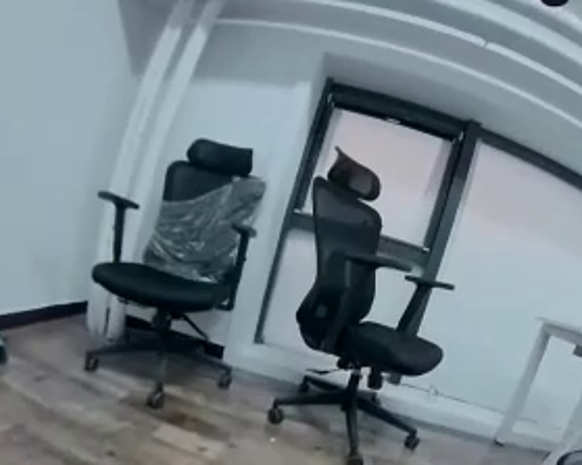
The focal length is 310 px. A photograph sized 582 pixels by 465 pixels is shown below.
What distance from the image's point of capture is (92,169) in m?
1.90

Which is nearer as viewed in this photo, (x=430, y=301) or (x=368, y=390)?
(x=368, y=390)

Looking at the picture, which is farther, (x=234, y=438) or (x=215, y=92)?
(x=215, y=92)

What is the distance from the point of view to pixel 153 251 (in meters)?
1.60

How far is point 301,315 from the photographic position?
49.63 inches

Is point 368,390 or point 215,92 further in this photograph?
point 215,92

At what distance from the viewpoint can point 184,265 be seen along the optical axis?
157.7 centimetres

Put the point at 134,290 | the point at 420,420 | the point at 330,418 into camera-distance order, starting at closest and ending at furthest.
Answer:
the point at 134,290 < the point at 330,418 < the point at 420,420

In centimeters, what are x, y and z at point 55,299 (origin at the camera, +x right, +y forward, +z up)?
(-145.0, 172.2, -30.3)

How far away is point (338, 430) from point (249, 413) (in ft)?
1.35

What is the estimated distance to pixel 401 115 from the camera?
1989mm

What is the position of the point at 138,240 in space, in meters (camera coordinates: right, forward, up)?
(-0.824, 1.703, -0.011)

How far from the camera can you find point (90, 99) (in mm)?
1765

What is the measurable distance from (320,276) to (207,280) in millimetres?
628

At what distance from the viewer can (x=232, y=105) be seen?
1906 mm

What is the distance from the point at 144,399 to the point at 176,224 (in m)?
0.86

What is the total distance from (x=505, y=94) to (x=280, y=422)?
2138 millimetres

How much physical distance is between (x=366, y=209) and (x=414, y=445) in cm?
119.1

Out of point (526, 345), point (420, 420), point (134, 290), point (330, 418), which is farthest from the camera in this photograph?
point (526, 345)

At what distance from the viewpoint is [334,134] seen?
6.916 ft

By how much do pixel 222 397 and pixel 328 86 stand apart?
194.1 cm

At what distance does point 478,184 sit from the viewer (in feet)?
6.28

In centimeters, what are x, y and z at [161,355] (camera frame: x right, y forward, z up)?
(-58.4, 127.6, -50.5)
